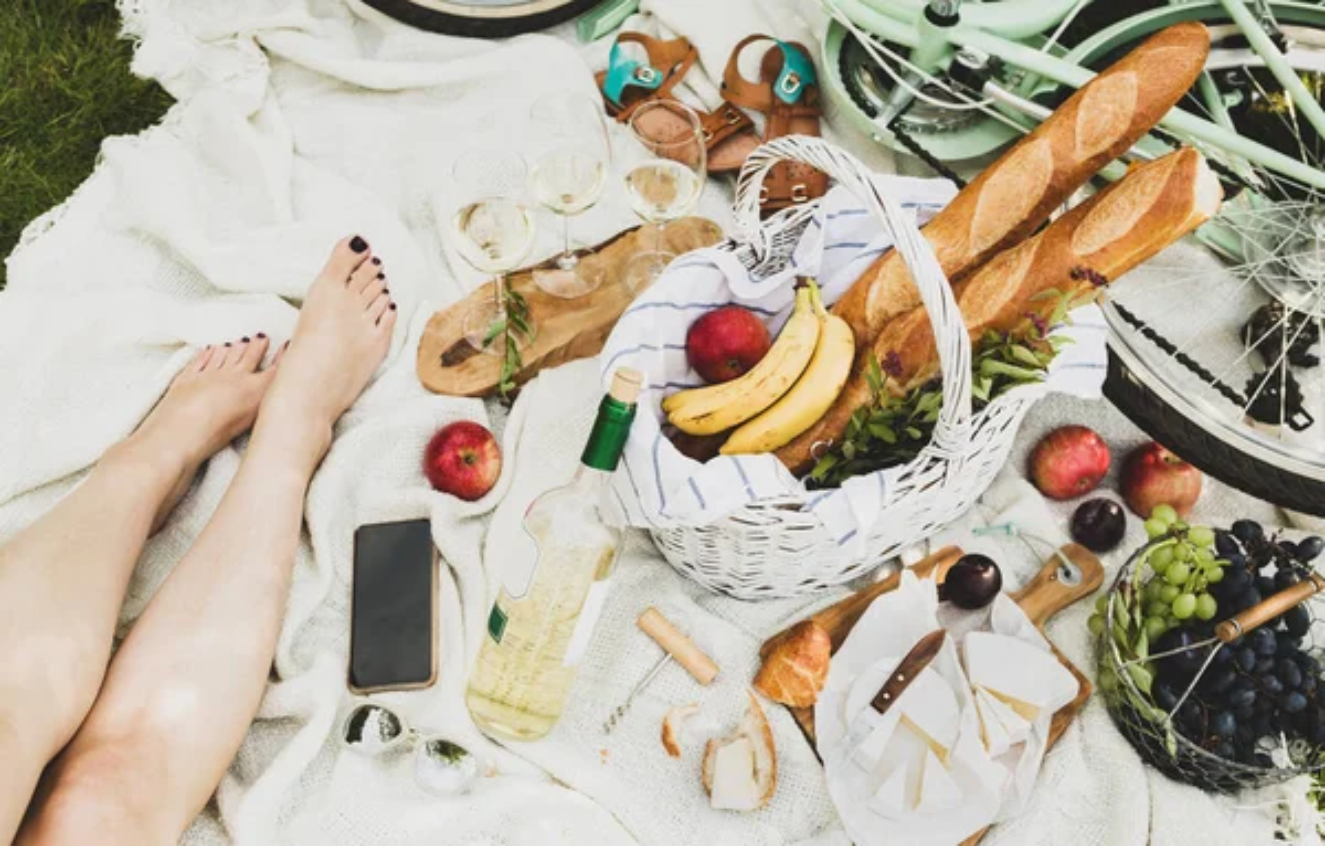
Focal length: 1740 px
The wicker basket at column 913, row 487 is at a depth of 135 centimetres.
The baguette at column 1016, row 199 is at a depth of 142 centimetres.
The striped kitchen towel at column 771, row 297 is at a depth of 148 centimetres.
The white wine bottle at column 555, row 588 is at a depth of 138 centimetres.
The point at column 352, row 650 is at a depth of 149 centimetres.
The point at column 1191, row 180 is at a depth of 132 centimetres.
